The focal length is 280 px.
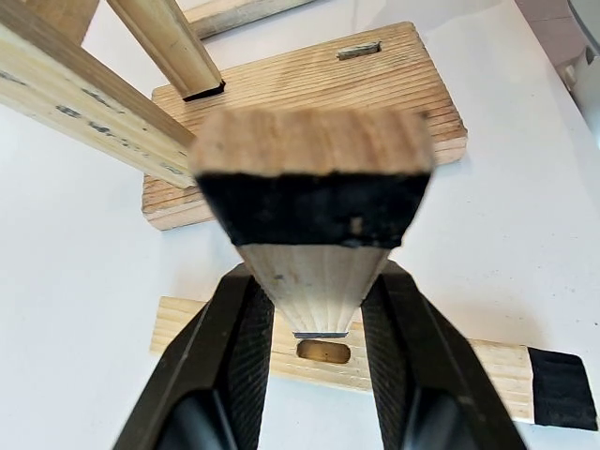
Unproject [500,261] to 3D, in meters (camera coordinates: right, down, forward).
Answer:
(0.120, 0.012, 0.178)

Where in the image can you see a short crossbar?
[313,202]

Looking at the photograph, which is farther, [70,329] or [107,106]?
[70,329]

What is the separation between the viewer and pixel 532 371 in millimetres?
126

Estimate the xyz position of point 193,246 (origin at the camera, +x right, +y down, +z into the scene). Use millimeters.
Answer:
(-90, 3, 223)

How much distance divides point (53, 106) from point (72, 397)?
187mm

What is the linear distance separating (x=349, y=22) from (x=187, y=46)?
167mm

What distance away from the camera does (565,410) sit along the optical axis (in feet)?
0.383

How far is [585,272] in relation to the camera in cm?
16.7

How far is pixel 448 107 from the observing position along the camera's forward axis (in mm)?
199

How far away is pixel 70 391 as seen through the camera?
0.194m

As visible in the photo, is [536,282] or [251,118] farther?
[536,282]

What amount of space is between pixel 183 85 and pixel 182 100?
0.050ft

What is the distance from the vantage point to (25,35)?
0.298ft

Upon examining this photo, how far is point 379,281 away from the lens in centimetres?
7.4

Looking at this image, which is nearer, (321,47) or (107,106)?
(107,106)

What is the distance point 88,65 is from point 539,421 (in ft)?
0.780

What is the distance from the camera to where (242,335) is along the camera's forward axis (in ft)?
0.207
